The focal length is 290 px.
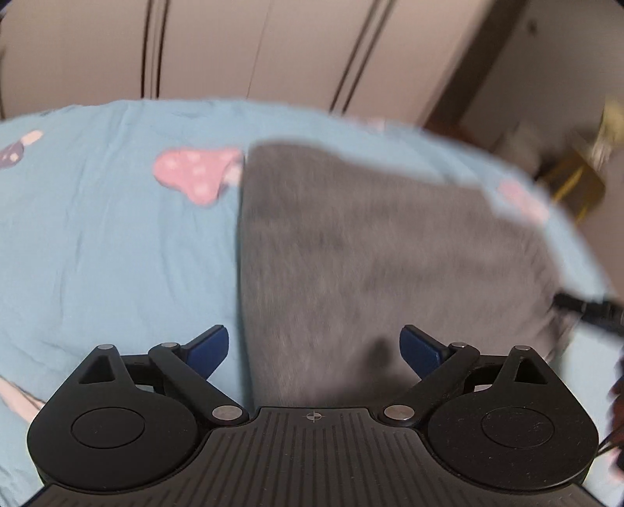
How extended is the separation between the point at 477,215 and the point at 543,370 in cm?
24.0

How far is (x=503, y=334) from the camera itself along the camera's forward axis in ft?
0.66

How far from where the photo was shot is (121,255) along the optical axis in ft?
0.65

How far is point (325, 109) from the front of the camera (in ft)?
3.96

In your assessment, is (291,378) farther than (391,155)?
No

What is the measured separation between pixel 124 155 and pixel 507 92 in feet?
8.58

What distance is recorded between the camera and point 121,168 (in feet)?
0.82

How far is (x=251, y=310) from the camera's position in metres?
0.19

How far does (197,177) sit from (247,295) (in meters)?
0.15

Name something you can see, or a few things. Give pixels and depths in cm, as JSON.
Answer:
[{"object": "bed", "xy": [109, 249], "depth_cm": 19.8}]

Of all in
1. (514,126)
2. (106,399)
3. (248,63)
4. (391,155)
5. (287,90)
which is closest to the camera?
(106,399)

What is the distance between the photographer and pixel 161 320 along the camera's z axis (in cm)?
18.3

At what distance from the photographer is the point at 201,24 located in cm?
74.3

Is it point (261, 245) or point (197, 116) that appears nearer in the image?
point (261, 245)

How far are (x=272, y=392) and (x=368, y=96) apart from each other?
134.7 cm

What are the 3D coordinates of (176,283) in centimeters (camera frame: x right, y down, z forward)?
(-10.4, 1.9, 20.4)

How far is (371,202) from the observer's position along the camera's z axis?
0.23 m

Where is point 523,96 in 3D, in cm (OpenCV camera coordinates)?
(163.1, -126.1, 159.2)
